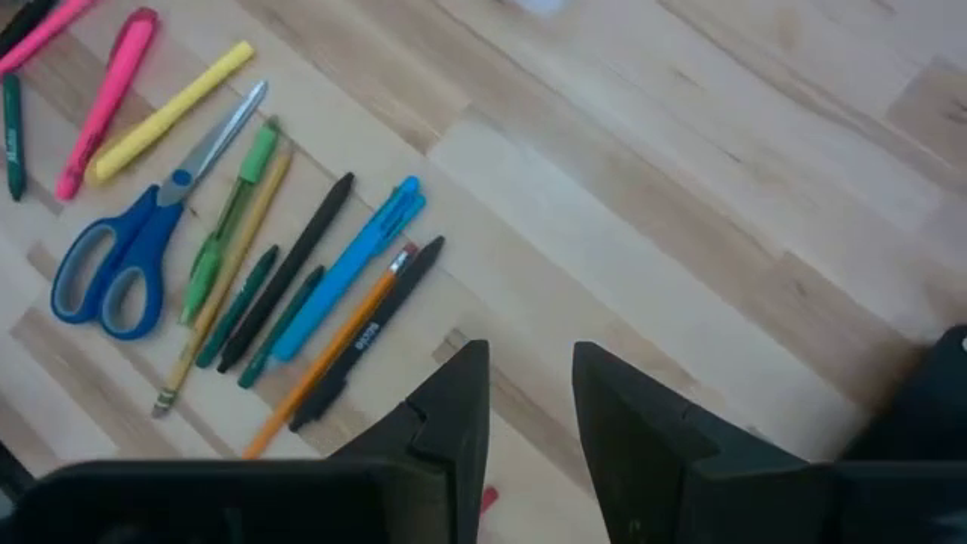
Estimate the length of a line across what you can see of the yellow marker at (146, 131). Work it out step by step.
Physical size ≈ 14.2 cm
Endpoints: (84, 181), (253, 48)
Apparent size = √((253 − 84)² + (181 − 48)²) = 215 px
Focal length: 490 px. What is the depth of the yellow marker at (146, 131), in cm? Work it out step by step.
Depth = focal length × physical size / apparent size = 490 × 14.2 / 215 = 32.4 cm
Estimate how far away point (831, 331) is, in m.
0.265
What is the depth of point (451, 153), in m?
0.297
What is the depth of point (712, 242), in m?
0.275
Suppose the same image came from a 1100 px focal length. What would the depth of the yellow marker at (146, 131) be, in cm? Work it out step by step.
Depth = focal length × physical size / apparent size = 1100 × 14.2 / 215 = 72.7 cm
